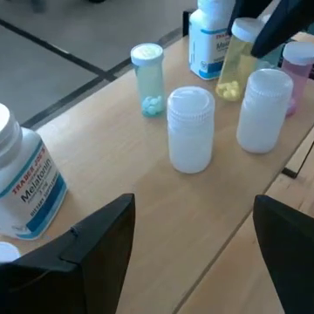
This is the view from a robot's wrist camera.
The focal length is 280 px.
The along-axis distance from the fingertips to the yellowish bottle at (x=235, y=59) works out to 0.129 m.
